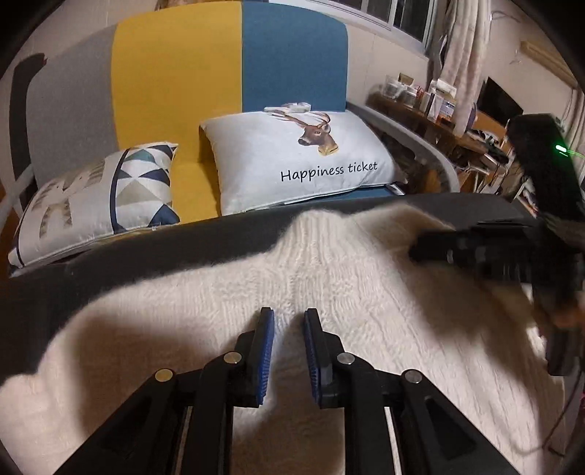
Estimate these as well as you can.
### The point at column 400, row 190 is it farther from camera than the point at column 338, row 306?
Yes

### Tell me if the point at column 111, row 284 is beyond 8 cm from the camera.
Yes

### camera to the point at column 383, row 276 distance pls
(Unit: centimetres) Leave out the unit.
15.8

